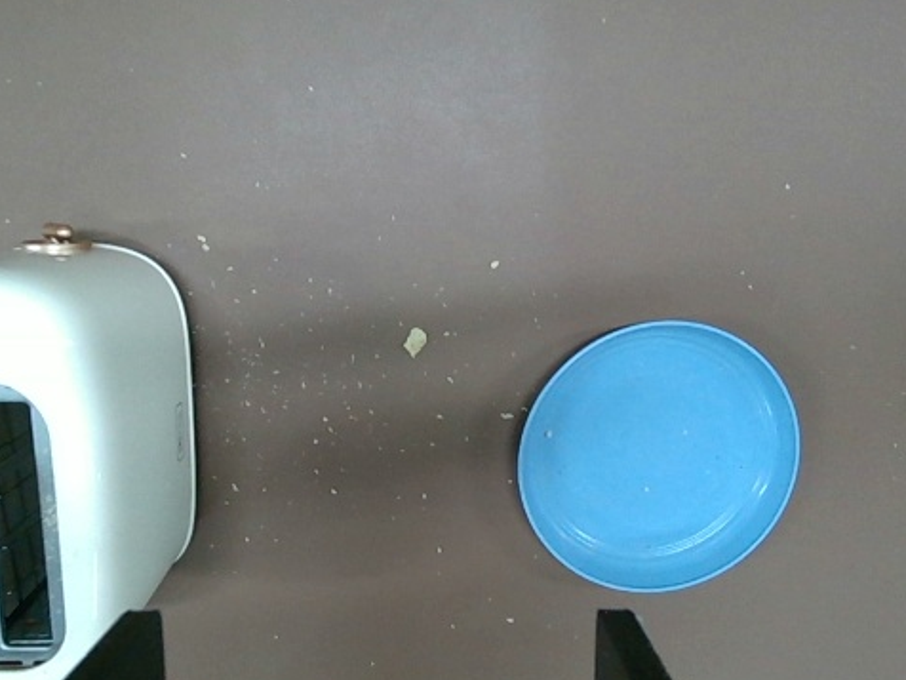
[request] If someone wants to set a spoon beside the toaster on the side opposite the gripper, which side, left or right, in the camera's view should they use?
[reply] Left
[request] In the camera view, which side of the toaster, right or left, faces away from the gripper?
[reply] Left
